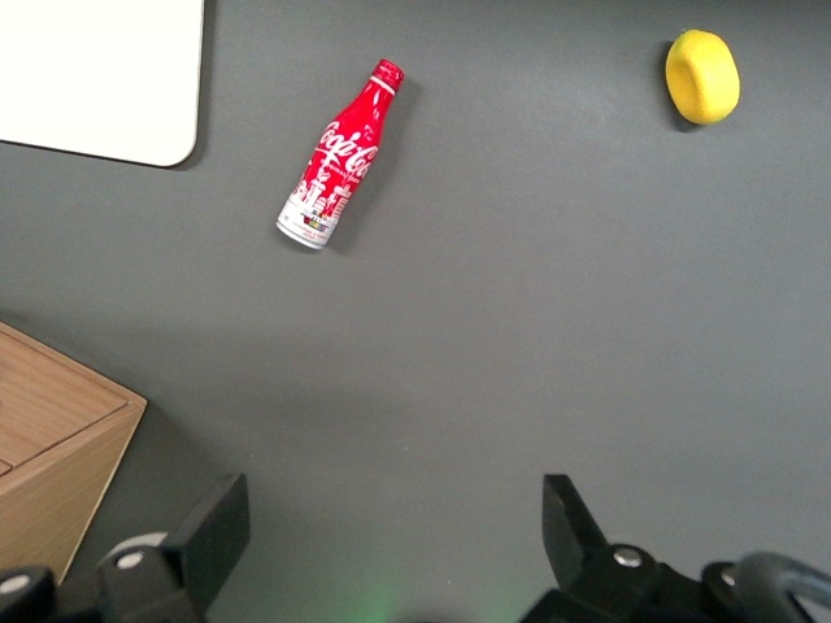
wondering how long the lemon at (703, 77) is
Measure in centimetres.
8.7
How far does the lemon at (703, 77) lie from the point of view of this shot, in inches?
17.3
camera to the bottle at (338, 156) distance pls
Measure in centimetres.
45.6
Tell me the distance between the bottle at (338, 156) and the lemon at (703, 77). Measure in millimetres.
333
